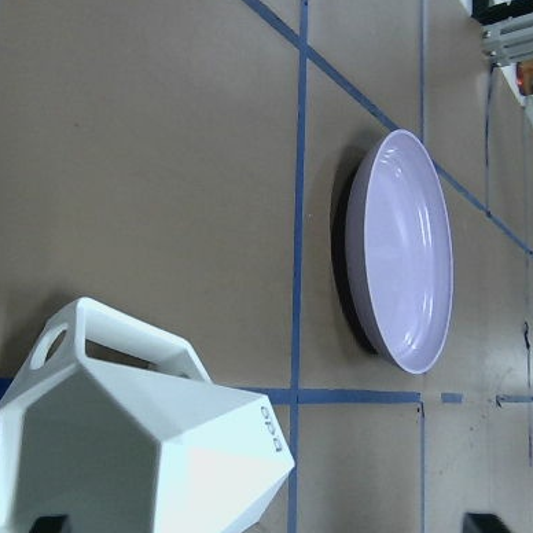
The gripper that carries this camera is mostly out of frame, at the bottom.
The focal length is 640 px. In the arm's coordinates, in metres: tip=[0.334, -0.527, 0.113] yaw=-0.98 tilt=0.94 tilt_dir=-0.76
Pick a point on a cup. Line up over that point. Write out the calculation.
Cup: at (140, 499)
Where the gripper would land: (113, 491)
Error right in the picture ≈ 0.002 m
Error up in the picture ≈ -0.002 m
Picture right, in the arm's axes = (cos(yaw), sin(yaw)) = (cos(-0.98), sin(-0.98)) = (0.557, -0.830)
Picture up, in the arm's axes = (-sin(yaw), cos(yaw)) = (0.830, 0.557)
Move = error right × picture right + error up × picture up = 0.002 × (0.557, -0.830) + (-0.002) × (0.830, 0.557) = (-0.001, -0.003) m
New position = tip + move = (0.334, -0.527) + (-0.001, -0.003) = (0.333, -0.530) m
Length of the move = √((-0.001)² + (-0.003)²) = 0.003 m
Lined up to begin with (within 0.02 m)? 0.003 < 0.02, so yes
